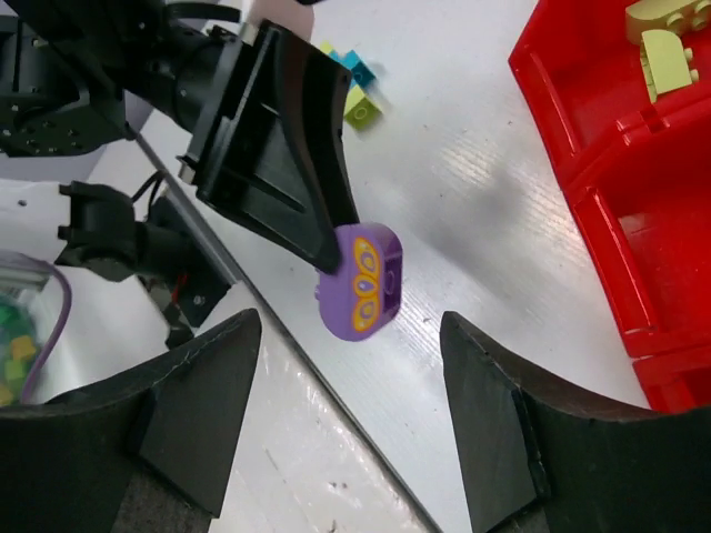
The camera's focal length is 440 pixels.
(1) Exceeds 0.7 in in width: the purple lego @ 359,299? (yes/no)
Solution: Yes.
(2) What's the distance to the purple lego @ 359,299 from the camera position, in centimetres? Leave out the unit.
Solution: 23.0
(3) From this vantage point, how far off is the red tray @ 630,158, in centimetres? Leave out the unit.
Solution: 25.0
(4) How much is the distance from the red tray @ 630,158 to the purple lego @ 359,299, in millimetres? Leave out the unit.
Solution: 177
